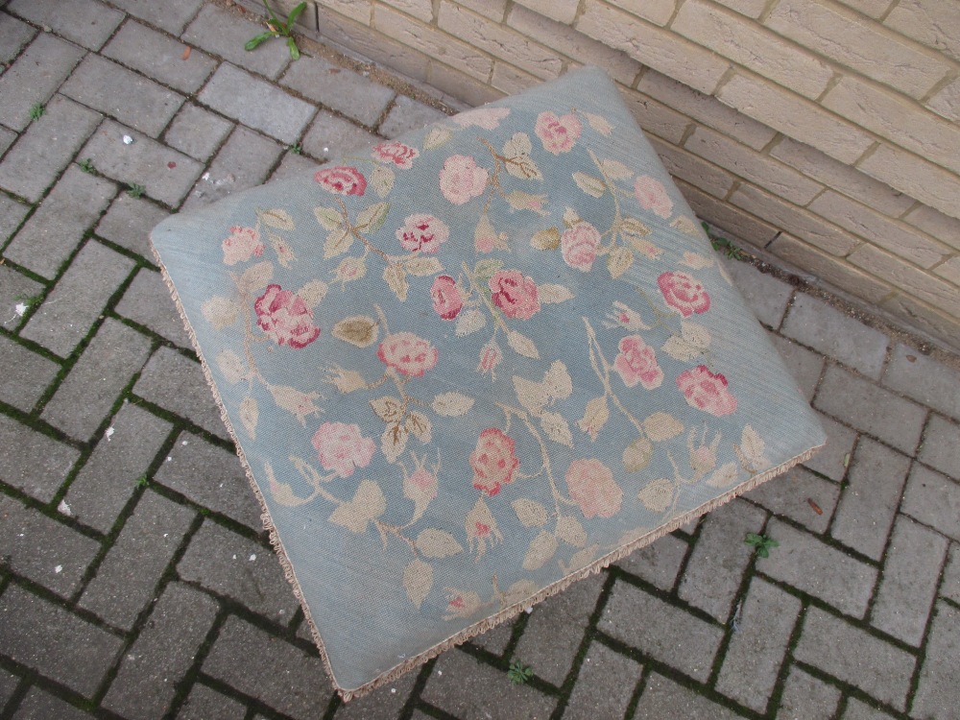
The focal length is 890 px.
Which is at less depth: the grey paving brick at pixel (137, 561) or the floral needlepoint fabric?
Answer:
the floral needlepoint fabric
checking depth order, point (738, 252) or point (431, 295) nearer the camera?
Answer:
point (431, 295)
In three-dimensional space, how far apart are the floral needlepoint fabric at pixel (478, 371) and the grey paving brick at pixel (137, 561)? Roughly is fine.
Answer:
0.6 m
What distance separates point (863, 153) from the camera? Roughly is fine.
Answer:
1.3 m
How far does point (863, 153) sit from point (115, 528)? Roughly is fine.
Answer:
1.2 m
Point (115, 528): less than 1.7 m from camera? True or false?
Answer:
true
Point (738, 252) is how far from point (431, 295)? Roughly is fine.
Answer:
0.8 m
